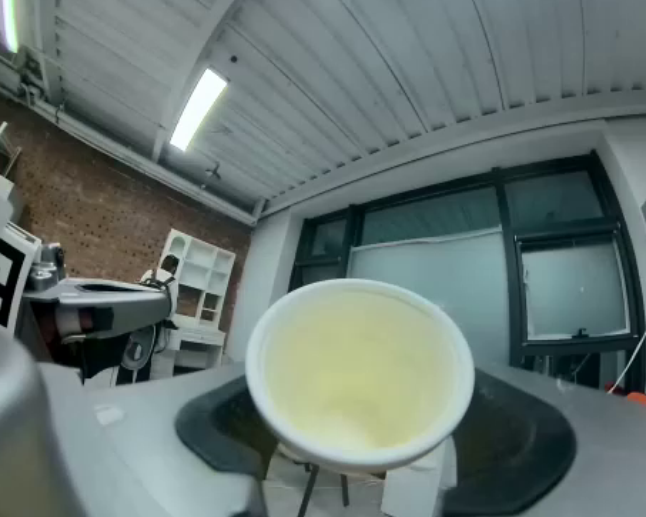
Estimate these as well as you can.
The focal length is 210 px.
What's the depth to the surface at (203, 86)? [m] Approximately 1.302 metres.
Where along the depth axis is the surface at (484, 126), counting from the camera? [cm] 128.4 centimetres from the camera.
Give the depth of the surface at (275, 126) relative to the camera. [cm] Looks like 203.5 centimetres.
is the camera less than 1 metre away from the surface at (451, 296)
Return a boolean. False
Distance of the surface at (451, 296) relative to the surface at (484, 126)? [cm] It's about 148.9 centimetres.
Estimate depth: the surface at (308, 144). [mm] Roughly 2213 millimetres.
